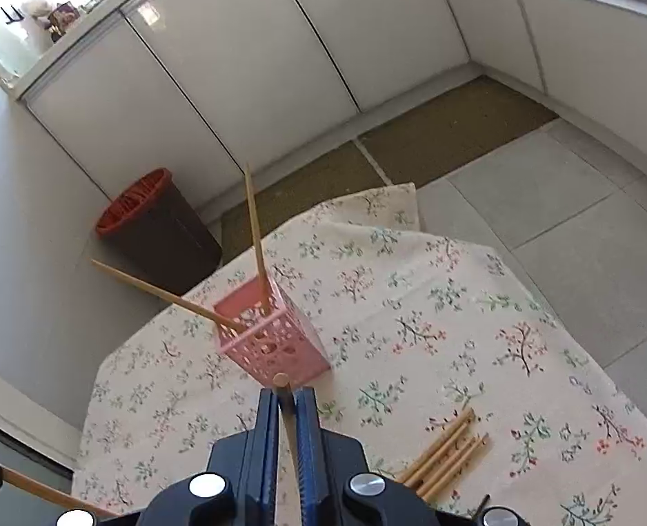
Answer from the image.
[request] Is the distance from the camera to the surface at [385, 141] smaller than the distance from the camera to the surface at [180, 66]?
[reply] No.
[request] The surface at [157, 352] and the surface at [238, 85]: which one is nearer to the camera?
[reply] The surface at [157, 352].
[request] How far off is the surface at [599, 142] from whoever took this picture? Round it.
[reply] 82 cm.
